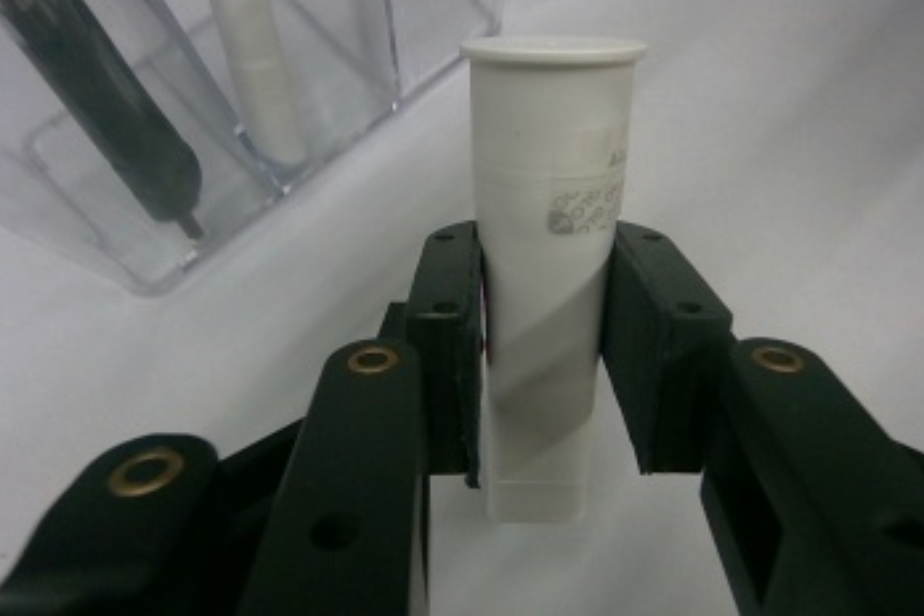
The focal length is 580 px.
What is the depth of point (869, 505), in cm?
4.8
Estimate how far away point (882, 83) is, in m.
0.179
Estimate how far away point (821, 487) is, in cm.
4.9
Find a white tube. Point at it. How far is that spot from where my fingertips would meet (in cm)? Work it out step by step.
Where the fingertips would meet: pixel (555, 308), depth ≈ 11.2 cm
White tube: pixel (253, 65), depth ≈ 10.8 cm
Forward = object depth - fingertip depth = 10.8 - 11.2 = -0.4 cm
Right of the fingertips ≈ -5.7 cm
Down from the fingertips ≈ -4.6 cm
Total distance = sqrt(forward^2 + right^2 + down^2) = sqrt((-0.4)^2 + (-5.7)^2 + (-4.6)^2) = 7.3 cm
